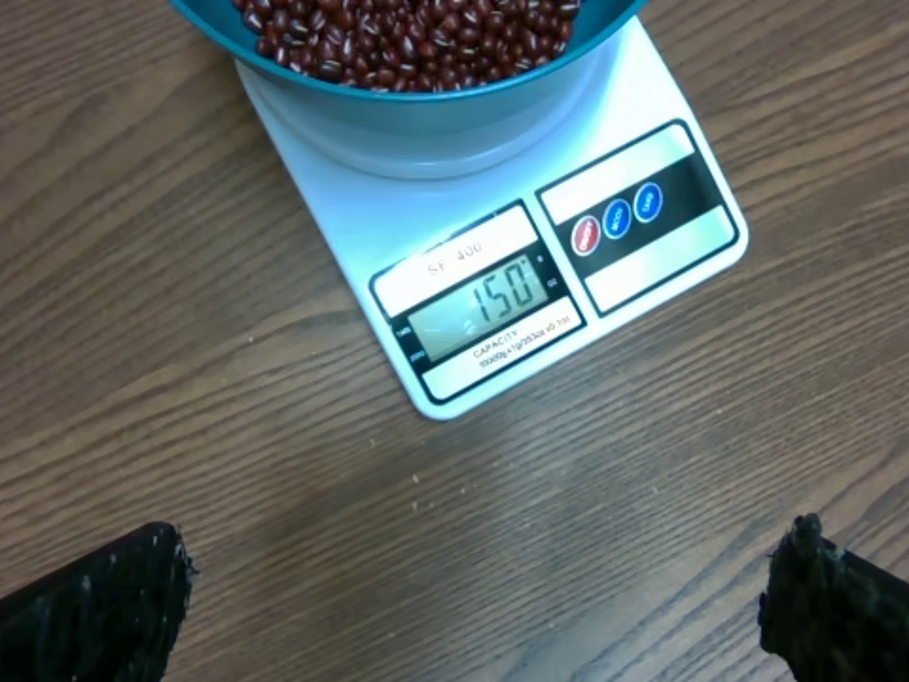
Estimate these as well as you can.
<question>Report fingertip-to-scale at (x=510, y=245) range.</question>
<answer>15.9 cm</answer>
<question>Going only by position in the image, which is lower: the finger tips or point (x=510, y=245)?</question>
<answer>the finger tips</answer>
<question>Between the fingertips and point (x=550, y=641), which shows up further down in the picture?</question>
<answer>point (x=550, y=641)</answer>
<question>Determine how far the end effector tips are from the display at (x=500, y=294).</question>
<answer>15.1 cm</answer>
